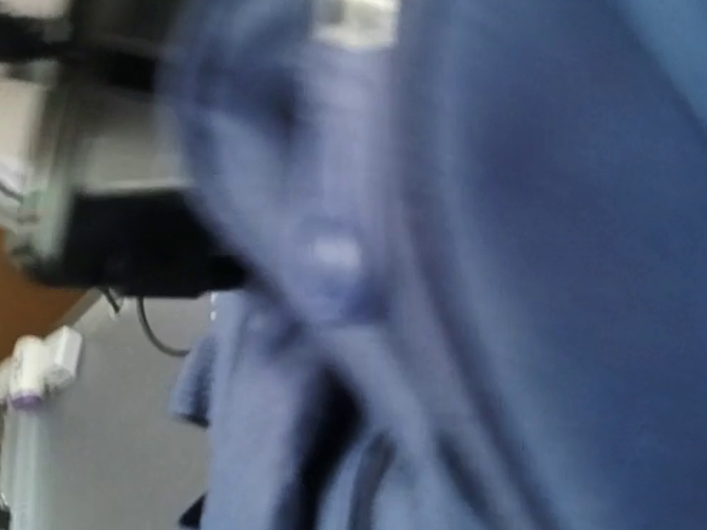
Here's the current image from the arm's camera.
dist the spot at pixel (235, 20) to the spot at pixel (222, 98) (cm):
1.3
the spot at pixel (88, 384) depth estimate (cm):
78.7
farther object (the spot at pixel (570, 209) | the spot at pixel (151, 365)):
spot at pixel (151, 365)
